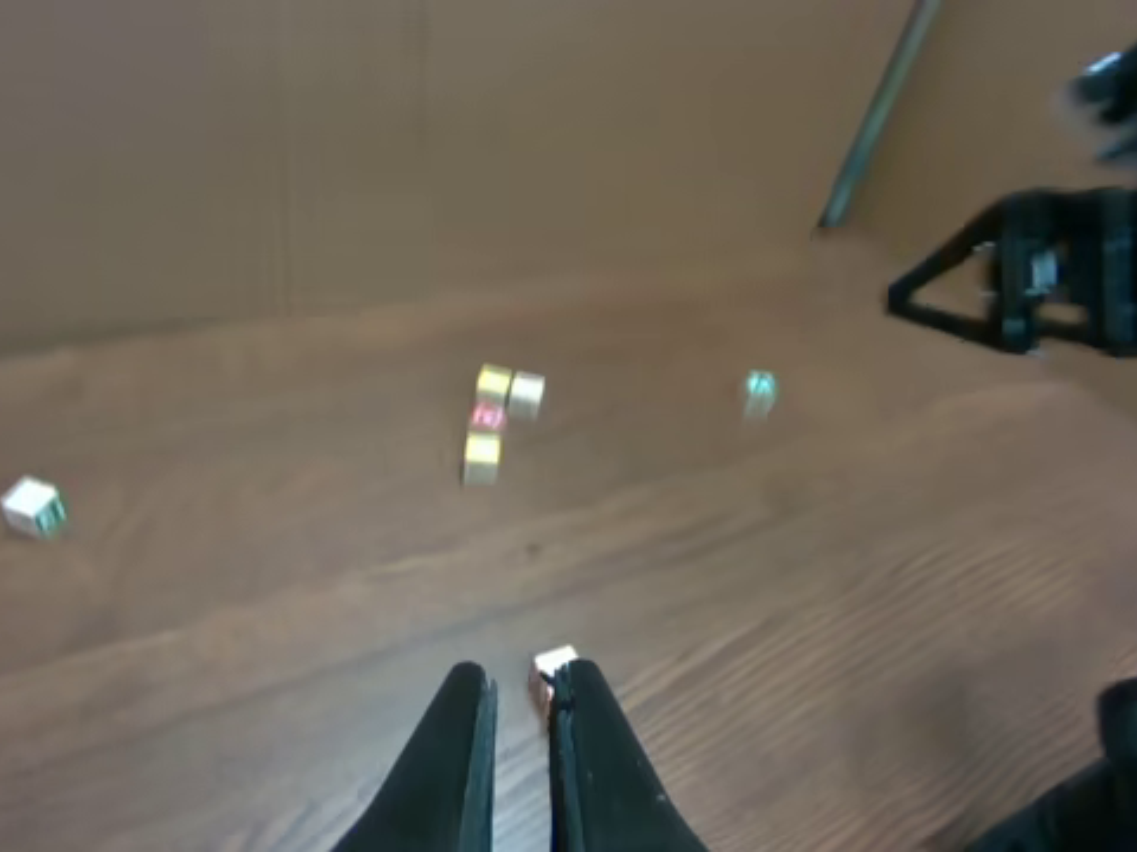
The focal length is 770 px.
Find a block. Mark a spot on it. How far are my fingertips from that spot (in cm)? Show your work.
Where the fingertips would meet: pixel (503, 699), depth ≈ 9.5 cm
Block: pixel (31, 507), depth ≈ 58.8 cm
Ahead = object depth − fingertip depth = 58.8 − 9.5 = 49.3 cm
Right of the fingertips ≈ -36.8 cm
Down from the fingertips ≈ 2.8 cm
Total distance = √(ahead² + right² + down²) = √(49.3² + (-36.8)² + 2.8²) = 61.6 cm
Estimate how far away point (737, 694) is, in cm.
58.4
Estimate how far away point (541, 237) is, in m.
0.960
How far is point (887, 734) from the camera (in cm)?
57.5
